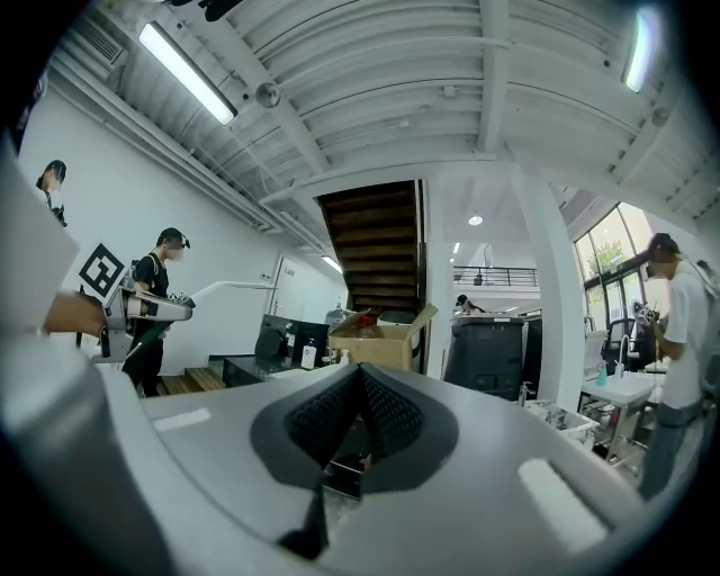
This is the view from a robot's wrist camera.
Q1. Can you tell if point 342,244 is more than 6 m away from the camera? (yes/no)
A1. No.

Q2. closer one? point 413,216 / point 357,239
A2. Point 413,216.

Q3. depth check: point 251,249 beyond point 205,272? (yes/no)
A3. Yes.

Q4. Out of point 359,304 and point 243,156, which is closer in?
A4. Point 243,156.

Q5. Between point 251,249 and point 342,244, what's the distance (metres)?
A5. 1.56 m.

